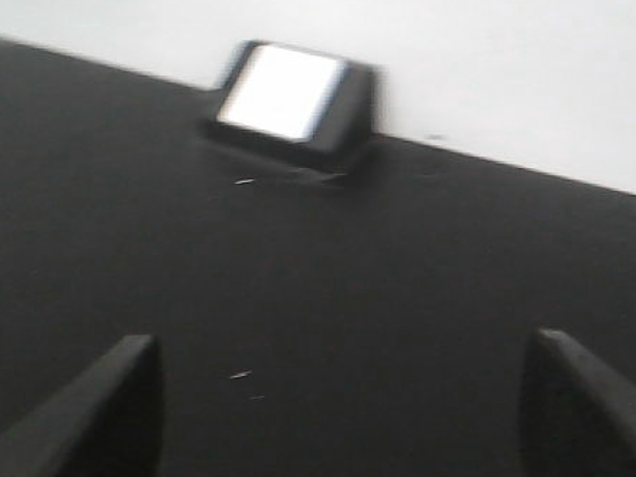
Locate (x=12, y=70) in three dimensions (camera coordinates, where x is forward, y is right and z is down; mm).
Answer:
(798, -342, -189)

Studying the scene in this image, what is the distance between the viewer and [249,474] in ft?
1.273

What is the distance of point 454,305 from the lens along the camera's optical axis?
0.484 metres

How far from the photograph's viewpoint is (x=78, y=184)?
61.6cm

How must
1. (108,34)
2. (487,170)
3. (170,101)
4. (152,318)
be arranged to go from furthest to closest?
(108,34), (170,101), (487,170), (152,318)

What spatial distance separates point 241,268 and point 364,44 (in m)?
0.243

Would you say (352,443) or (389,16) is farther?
(389,16)

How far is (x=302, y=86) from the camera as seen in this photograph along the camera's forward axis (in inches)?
24.75

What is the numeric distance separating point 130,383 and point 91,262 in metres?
0.448

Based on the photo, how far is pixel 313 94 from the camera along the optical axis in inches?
24.52

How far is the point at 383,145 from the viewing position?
0.651 m

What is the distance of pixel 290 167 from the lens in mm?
626

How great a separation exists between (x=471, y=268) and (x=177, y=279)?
215 millimetres

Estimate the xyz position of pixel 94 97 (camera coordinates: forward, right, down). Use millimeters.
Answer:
(742, -234, -148)

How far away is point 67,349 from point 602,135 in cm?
43.1

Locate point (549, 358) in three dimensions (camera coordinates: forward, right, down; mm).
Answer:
(113, 38, 19)

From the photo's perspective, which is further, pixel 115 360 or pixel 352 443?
pixel 352 443

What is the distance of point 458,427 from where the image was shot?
0.406 m

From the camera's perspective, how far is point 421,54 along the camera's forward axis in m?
0.600

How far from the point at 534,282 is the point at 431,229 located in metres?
0.091

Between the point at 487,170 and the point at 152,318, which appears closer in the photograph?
the point at 152,318

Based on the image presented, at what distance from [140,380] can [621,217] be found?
52.1cm

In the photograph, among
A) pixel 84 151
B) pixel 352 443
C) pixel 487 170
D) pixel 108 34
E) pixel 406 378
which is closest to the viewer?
pixel 352 443
